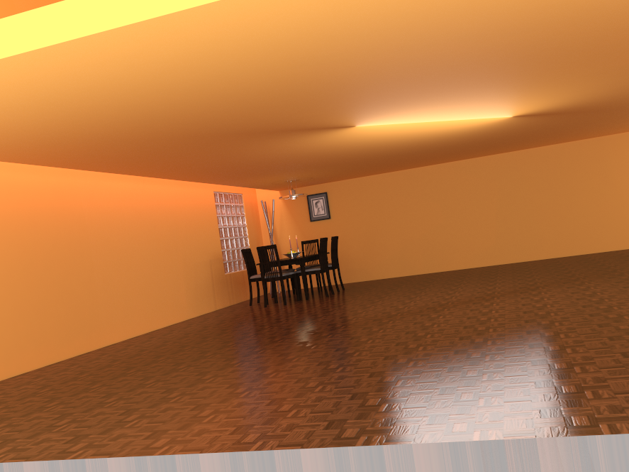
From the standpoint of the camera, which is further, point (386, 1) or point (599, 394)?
point (386, 1)

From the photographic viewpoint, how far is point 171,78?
10.9ft

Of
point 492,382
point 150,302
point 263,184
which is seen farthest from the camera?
point 263,184

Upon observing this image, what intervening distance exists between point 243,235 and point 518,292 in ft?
17.2

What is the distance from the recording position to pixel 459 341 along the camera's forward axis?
4005mm

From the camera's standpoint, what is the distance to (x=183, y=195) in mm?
8466

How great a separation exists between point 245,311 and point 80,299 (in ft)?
7.70

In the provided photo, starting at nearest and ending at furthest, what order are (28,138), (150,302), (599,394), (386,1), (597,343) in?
1. (599,394)
2. (386,1)
3. (597,343)
4. (28,138)
5. (150,302)

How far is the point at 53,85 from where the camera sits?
316cm

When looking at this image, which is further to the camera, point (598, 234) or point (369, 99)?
point (598, 234)

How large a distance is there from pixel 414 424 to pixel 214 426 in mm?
934

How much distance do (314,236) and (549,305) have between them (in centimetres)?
606

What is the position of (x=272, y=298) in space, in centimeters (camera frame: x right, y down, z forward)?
(-64, 95, 960)

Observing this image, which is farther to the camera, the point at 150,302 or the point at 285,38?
the point at 150,302

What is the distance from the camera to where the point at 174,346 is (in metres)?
5.75

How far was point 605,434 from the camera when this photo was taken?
2039 millimetres

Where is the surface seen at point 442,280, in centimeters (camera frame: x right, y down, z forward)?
(175, 60, 856)

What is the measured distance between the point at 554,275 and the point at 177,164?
4302 mm

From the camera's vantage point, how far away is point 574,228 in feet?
31.0

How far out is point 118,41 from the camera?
268cm

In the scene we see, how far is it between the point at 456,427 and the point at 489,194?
792 cm

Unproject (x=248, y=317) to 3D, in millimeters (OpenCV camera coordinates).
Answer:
(-762, 942, 7302)

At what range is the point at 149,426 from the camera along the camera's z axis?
2992 mm
